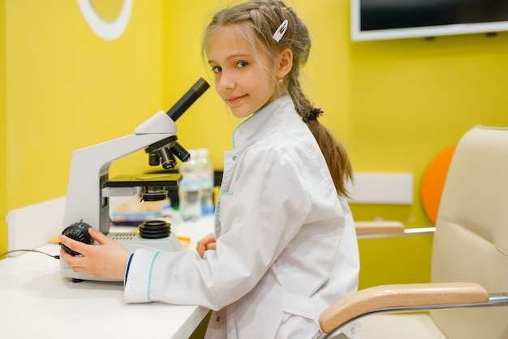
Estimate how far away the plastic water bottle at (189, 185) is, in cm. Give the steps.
Edge pixels: (190, 150), (189, 220)
Real size ≈ 26.8 cm
Size in pixels = √((190 - 189)² + (220 - 150)²) = 70 px
Focal length ≈ 420 px
Distance from the camera = focal length × real size / size in pixels = 420 × 26.8 / 70 = 160.8 cm
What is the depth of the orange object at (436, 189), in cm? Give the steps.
Edge pixels: (455, 145), (433, 224)
Real size ≈ 34.5 cm
Size in pixels = √((455 - 433)² + (224 - 145)²) = 82 px
Distance from the camera = focal length × real size / size in pixels = 420 × 34.5 / 82 = 176.7 cm
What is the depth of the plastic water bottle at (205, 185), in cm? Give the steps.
Edge pixels: (204, 148), (209, 214)
Real size ≈ 26.7 cm
Size in pixels = √((209 - 204)² + (214 - 148)²) = 66 px
Distance from the camera = focal length × real size / size in pixels = 420 × 26.7 / 66 = 169.9 cm
